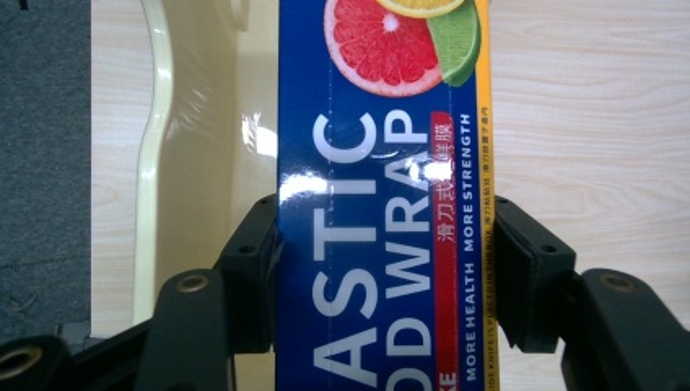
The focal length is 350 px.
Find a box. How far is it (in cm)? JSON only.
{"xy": [386, 328], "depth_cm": 8.2}
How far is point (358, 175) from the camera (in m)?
0.09
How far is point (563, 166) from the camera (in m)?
0.37
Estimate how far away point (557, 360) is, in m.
0.37
